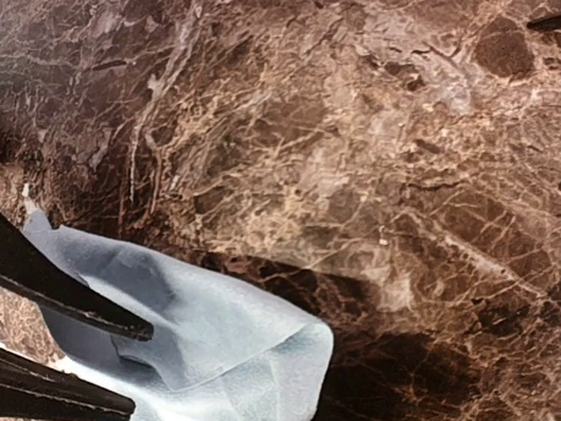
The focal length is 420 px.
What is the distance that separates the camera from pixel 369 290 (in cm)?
10.5

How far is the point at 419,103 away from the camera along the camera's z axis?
10.0 centimetres

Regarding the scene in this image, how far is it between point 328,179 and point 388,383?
0.056m

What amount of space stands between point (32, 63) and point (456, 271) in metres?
0.183

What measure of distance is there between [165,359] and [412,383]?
74mm

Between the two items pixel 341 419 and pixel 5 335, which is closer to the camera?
pixel 341 419

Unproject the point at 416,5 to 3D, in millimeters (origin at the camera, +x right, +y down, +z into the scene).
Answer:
(36, -55, 100)

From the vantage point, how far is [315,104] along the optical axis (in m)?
0.110

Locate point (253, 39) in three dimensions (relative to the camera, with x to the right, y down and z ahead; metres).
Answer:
(-0.008, -0.050, 0.117)

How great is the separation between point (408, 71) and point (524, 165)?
0.037 metres

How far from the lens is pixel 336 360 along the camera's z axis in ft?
0.352

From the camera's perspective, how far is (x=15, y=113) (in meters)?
0.160

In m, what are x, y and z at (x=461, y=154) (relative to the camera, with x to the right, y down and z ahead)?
(0.044, -0.014, 0.096)

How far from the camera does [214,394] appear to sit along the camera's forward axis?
0.114m

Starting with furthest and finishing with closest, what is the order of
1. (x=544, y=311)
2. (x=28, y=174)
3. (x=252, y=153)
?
(x=28, y=174), (x=252, y=153), (x=544, y=311)

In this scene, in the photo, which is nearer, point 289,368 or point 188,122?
point 289,368

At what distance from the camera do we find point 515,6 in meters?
0.090

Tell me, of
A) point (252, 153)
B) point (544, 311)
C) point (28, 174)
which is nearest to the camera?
point (544, 311)

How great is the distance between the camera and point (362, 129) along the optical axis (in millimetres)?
105

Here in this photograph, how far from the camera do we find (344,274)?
107 mm

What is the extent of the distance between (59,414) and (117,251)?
0.188 feet

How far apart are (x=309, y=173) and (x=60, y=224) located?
0.329ft

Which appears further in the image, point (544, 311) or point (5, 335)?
point (5, 335)
